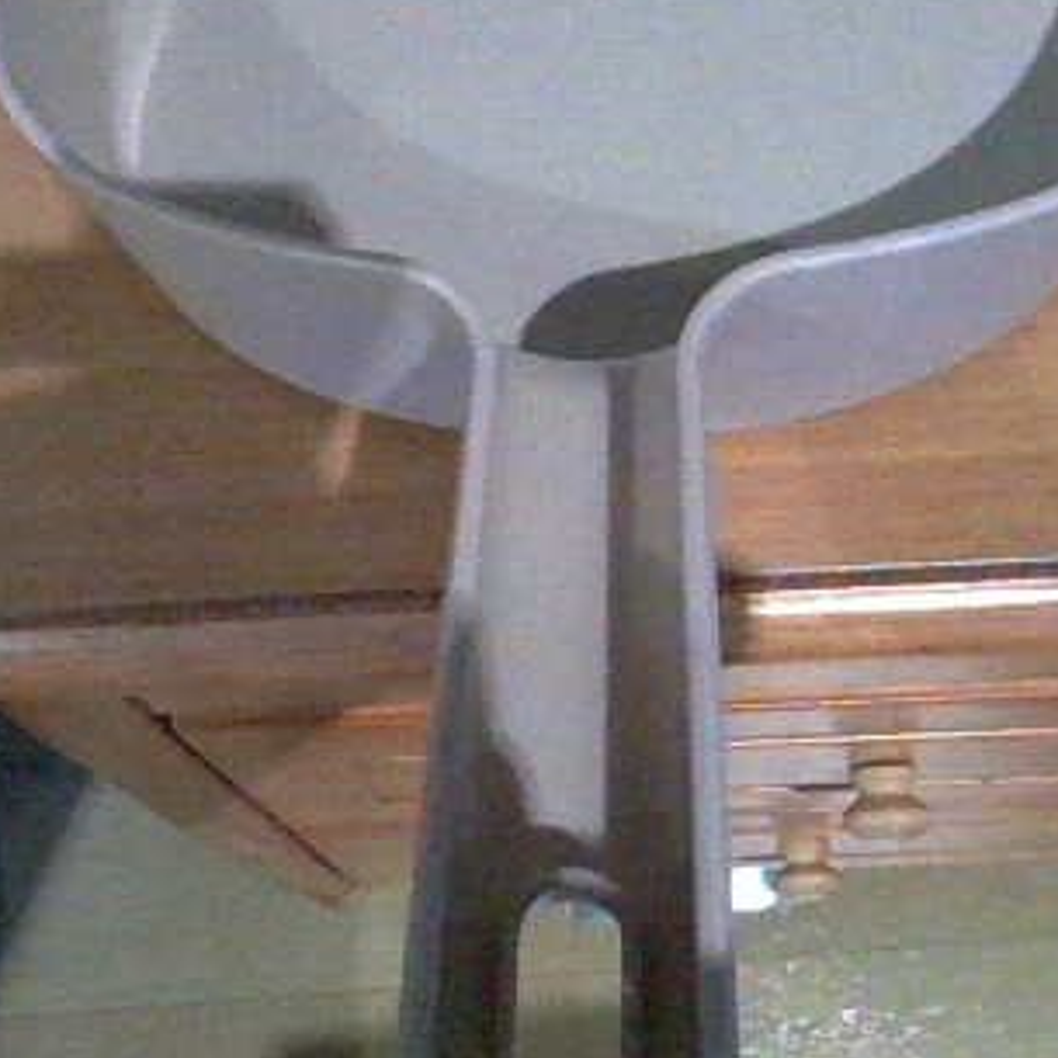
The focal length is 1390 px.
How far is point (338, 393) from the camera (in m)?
0.243
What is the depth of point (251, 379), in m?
0.258
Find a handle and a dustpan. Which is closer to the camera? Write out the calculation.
Handle: pixel (577, 771), depth ~ 15.8 cm
Dustpan: pixel (577, 143), depth ~ 27.0 cm
Comparison: 15.8 < 27.0
Closer to the camera: handle
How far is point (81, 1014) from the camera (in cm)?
71.2
